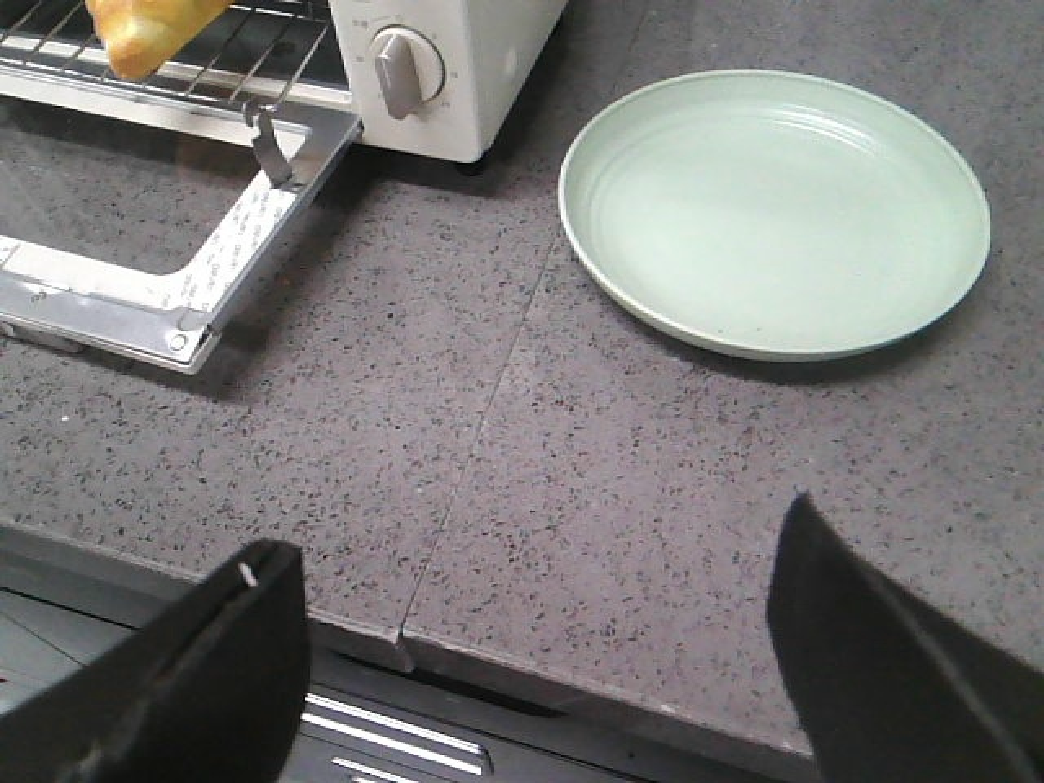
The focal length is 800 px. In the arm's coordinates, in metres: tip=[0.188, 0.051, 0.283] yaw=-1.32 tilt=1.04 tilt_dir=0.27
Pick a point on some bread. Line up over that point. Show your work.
Bread: at (142, 33)
Going straight down, the gripper lands: below the picture
Gap right in the picture: about -0.175 m
Gap up in the picture: about 0.302 m
Picture right, in the arm's axes = (cos(yaw), sin(yaw)) = (cos(-1.32), sin(-1.32)) = (0.248, -0.969)
Picture up, in the arm's axes = (-sin(yaw), cos(yaw)) = (0.969, 0.248)
Move = gap right * picture right + gap up * picture up = -0.175 * (0.248, -0.969) + 0.302 * (0.969, 0.248) = (0.249, 0.244) m
New position = tip + move = (0.188, 0.051) + (0.249, 0.244) = (0.437, 0.295) m
Distance to move = sqrt(0.249^2 + 0.244^2) = 0.349 m
Already lined up (within 0.02 m)? 0.349 >= 0.02, so no
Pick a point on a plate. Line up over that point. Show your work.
Plate: at (774, 216)
Going straight down, the gripper lands: below the picture
Gap right in the picture: about 0.118 m
Gap up in the picture: about 0.267 m
Picture right, in the arm's axes = (cos(yaw), sin(yaw)) = (cos(-1.32), sin(-1.32)) = (0.248, -0.969)
Picture up, in the arm's axes = (-sin(yaw), cos(yaw)) = (0.969, 0.248)
Move = gap right * picture right + gap up * picture up = 0.118 * (0.248, -0.969) + 0.267 * (0.969, 0.248) = (0.288, -0.048) m
New position = tip + move = (0.188, 0.051) + (0.288, -0.048) = (0.476, 0.003) m
Distance to move = sqrt(0.288^2 + (-0.048)^2) = 0.292 m
Already lined up (within 0.02 m)? 0.292 >= 0.02, so no
